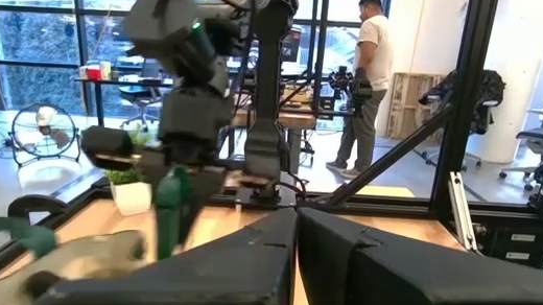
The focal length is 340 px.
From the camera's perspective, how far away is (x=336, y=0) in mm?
4201

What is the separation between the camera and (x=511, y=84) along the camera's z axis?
3.68m

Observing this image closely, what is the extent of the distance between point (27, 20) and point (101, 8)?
97.5cm

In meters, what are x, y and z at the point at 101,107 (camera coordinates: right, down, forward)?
(-2.162, -0.576, 4.275)

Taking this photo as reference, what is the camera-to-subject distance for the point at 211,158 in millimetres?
314

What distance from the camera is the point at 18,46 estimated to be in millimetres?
4386

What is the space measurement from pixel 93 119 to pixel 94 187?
4.17 meters

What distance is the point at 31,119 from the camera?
3399mm

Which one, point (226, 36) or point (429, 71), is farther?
point (429, 71)

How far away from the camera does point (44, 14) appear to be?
4.32 metres

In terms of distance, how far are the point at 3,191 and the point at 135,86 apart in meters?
1.91

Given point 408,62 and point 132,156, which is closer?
point 132,156

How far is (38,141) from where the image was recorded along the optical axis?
338.2 cm

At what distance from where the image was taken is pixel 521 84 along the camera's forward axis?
3657 mm

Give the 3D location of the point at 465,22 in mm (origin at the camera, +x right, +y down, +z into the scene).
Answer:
(349, -234, 620)

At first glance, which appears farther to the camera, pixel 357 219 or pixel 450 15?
pixel 450 15

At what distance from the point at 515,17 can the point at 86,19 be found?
16.462 feet
